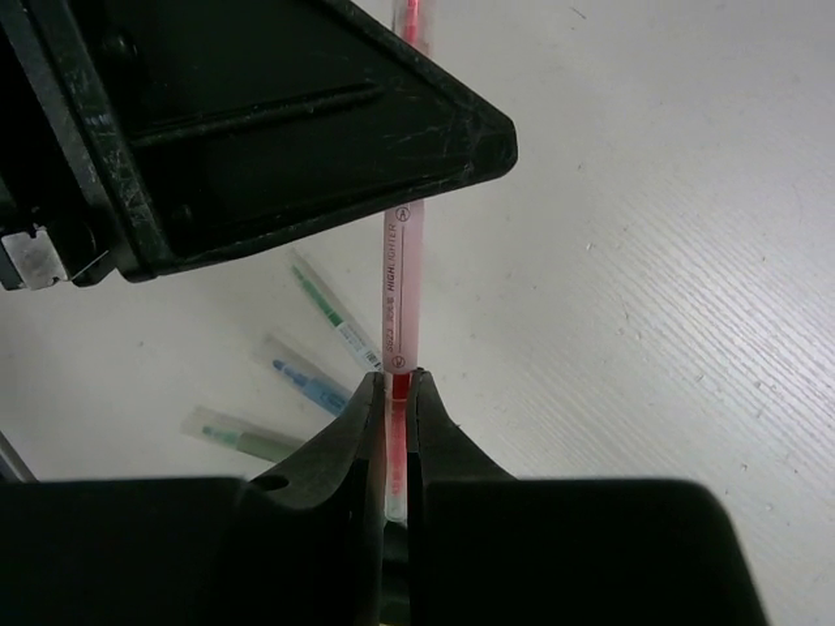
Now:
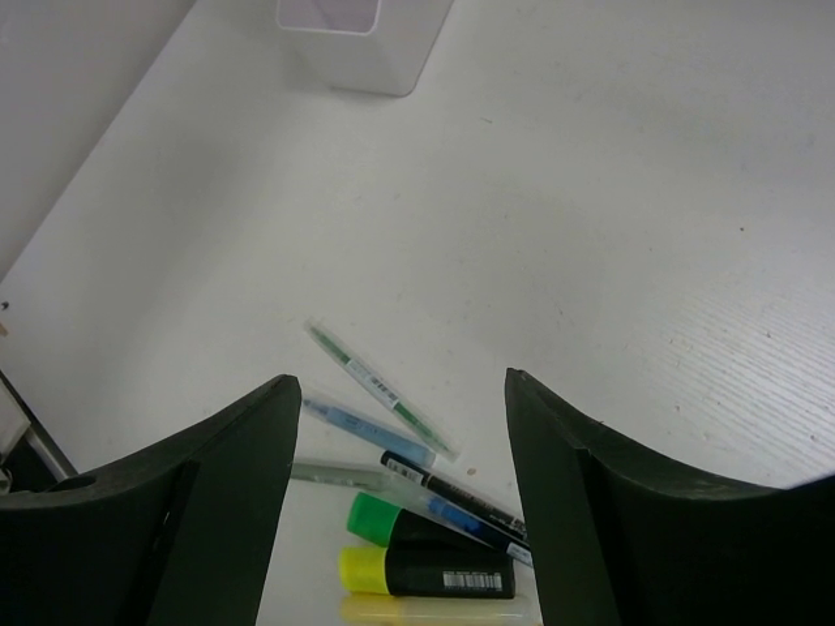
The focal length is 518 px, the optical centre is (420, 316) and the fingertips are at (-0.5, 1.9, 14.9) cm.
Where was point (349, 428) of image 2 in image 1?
[331, 410]
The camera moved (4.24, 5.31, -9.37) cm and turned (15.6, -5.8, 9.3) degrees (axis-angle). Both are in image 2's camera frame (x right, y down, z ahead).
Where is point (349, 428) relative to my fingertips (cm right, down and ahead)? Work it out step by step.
Same point in image 1: (331, 410)
Lens distortion: small
Corrected for the turn = (331, 410) rotated by (-15.6, 5.8, -9.3) degrees = (408, 575)
Shift in y = 575 − 428 = 147 px
Pixels from centre = 575 − 316 = 259 px
Depth = (focal length × move down − pixels from centre × move ahead) ÷ shift = (518 × 5.31 − 259 × (-9.37)) ÷ 147 = (2750.58 − (-2426.83)) ÷ 147 = 5177.41 ÷ 147 = 35.2 cm
Right of the camera = (x − centre x) × depth ÷ focal length = (349 − 420) × 35.2 ÷ 518 = -4.8 cm
Down from the camera = (y − centre y) × depth ÷ focal length = (428 − 316) × 35.2 ÷ 518 = 7.6 cm
From the fingertips = (right, down, depth) − fingertips = (-4.8, 7.6, 35.2) − (-0.5, 1.9, 14.9) = (-4.3, 5.7, 20.3) cm
If I closed now, would that point be between the fingertips? no
